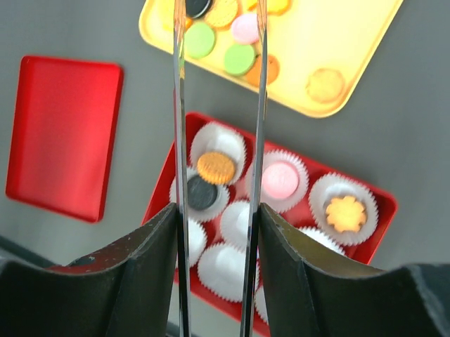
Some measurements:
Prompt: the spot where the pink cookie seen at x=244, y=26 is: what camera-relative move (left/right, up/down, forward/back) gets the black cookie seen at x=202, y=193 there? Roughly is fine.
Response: 5 cm right, then 21 cm up, then 2 cm back.

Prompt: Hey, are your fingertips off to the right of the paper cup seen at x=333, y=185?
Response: Nope.

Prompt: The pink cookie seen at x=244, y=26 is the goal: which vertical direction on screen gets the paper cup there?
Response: Up.

